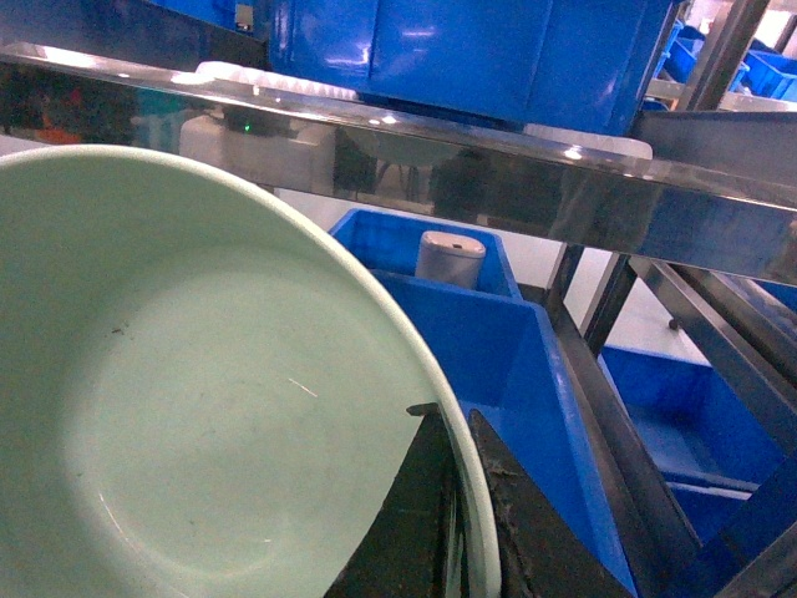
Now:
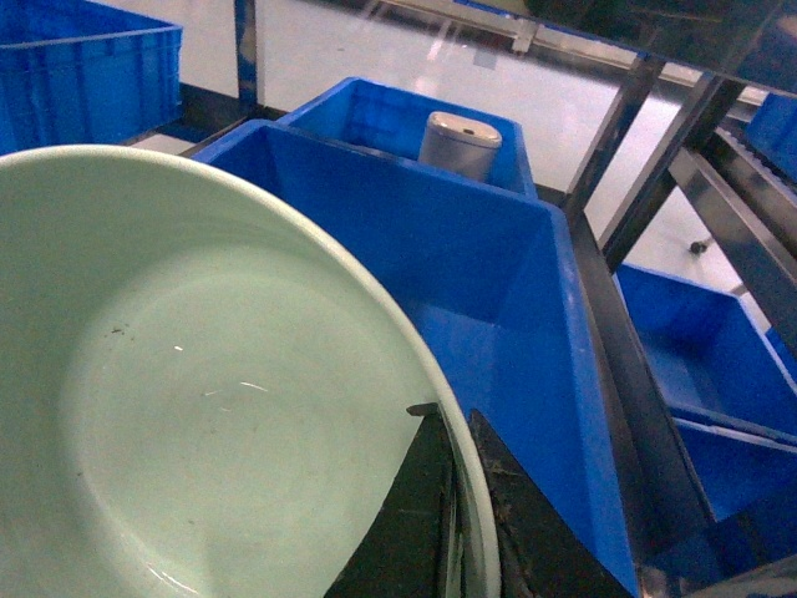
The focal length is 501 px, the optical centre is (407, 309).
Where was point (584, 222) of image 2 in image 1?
[565, 313]
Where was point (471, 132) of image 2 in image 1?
[459, 246]
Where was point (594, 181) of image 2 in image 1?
[569, 274]
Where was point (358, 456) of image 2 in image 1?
moved
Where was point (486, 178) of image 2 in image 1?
[475, 285]
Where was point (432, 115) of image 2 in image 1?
[425, 234]
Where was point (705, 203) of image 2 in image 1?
[664, 291]
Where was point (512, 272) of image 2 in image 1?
[509, 362]
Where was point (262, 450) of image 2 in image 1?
moved
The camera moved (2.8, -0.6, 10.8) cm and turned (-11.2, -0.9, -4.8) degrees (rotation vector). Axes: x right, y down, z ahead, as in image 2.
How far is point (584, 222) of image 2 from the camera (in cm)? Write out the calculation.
In image 1: (565, 313)
Lens distortion: small
Without the rotation = (565, 313) rotated by (11.2, 0.9, 4.8) degrees = (579, 228)
Parallax in y = 228 - 222 = 6 px, too small to triangulate
Depth by eye ~ 89.7 cm
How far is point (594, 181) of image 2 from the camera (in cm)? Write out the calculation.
In image 1: (569, 274)
Lens distortion: small
Without the rotation = (569, 274) rotated by (11.2, 0.9, 4.8) degrees = (590, 187)
Parallax in y = 187 - 181 = 6 px, too small to triangulate
Depth by eye ~ 92.4 cm
